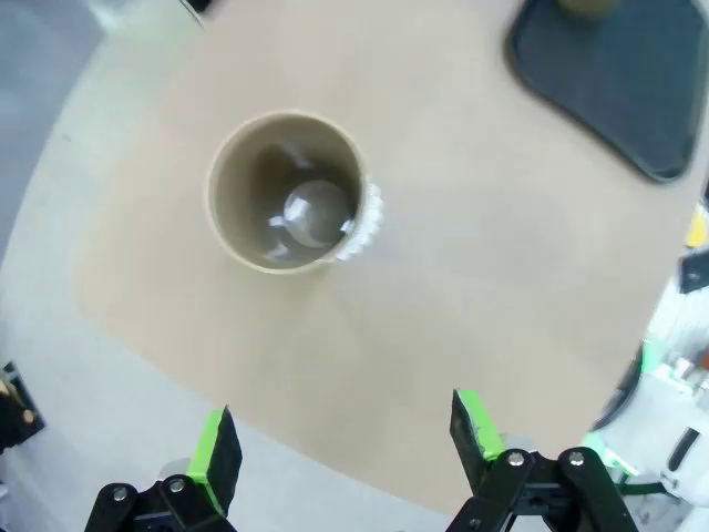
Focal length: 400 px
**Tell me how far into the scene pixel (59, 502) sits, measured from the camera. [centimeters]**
Estimated at 133.9 centimeters.

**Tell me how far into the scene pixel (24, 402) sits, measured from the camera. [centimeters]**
Estimated at 129.5 centimeters.

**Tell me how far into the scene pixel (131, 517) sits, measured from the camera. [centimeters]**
Estimated at 7.6 centimeters.

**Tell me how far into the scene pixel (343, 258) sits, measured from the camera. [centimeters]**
Estimated at 35.5 centimeters.

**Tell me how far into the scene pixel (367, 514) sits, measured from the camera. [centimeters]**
Estimated at 130.8 centimeters.

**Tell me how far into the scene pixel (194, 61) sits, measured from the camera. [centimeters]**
Estimated at 34.8 centimeters.

